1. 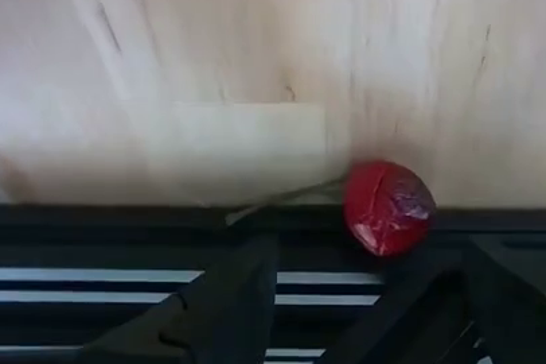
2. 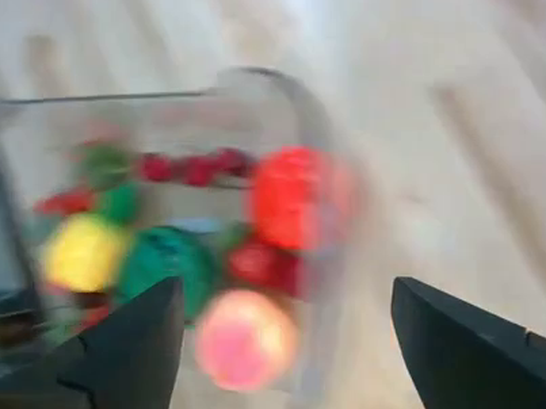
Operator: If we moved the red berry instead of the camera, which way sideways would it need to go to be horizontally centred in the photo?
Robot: right
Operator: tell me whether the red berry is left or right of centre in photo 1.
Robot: right
